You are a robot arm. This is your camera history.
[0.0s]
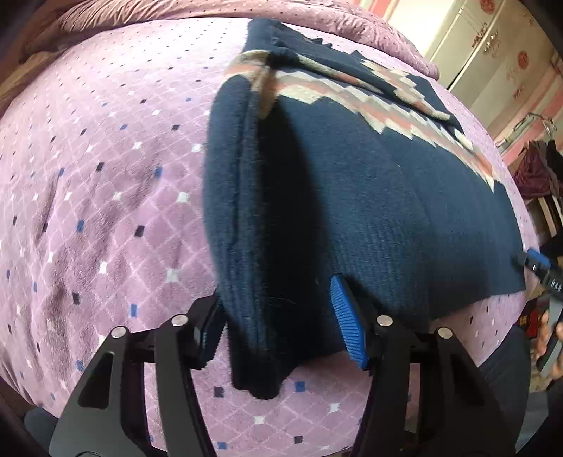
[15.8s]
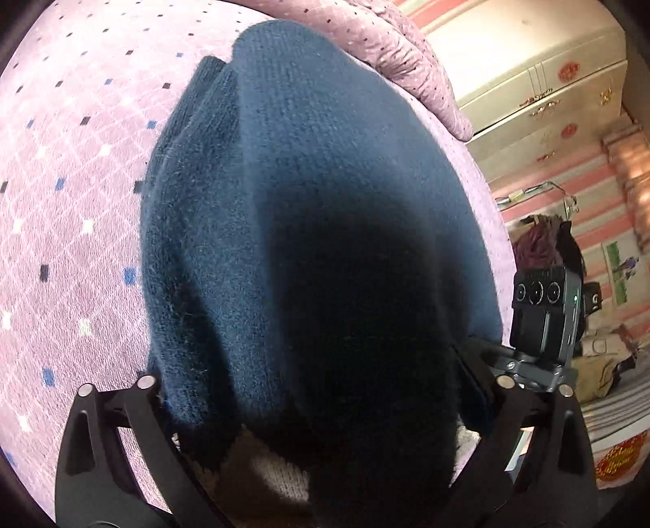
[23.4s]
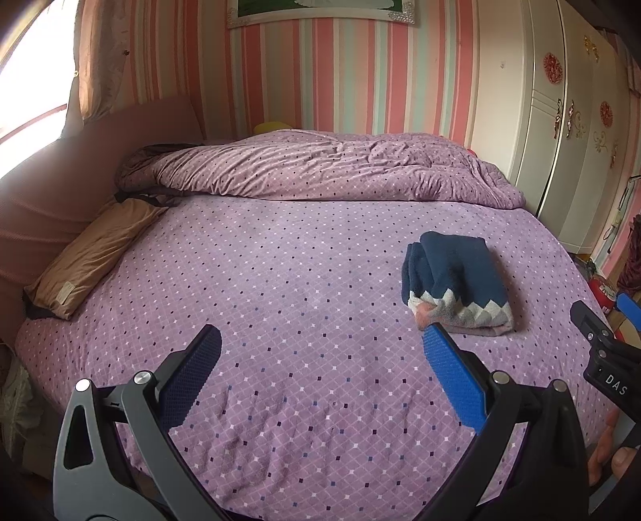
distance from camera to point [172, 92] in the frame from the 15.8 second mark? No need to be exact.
127 mm
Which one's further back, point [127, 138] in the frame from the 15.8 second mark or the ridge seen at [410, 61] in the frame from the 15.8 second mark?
the ridge seen at [410, 61] in the frame from the 15.8 second mark
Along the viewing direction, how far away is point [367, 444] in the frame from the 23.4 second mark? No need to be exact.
304 mm
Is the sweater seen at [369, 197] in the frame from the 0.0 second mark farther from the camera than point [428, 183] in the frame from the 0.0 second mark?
no
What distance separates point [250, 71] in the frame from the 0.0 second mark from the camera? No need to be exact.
162 mm
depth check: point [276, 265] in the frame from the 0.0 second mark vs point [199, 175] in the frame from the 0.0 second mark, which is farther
point [199, 175] in the frame from the 0.0 second mark
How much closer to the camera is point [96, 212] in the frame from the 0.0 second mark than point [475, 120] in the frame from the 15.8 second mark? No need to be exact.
977 mm
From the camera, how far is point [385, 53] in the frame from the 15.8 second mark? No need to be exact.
418 mm
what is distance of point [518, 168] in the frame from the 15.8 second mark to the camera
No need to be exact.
1606 mm
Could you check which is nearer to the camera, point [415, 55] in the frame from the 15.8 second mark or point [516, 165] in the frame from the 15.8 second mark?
point [415, 55] in the frame from the 15.8 second mark
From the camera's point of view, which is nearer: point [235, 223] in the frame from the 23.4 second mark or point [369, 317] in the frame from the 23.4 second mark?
point [369, 317] in the frame from the 23.4 second mark
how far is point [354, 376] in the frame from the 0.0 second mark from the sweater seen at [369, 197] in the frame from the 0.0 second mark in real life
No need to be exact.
113 mm
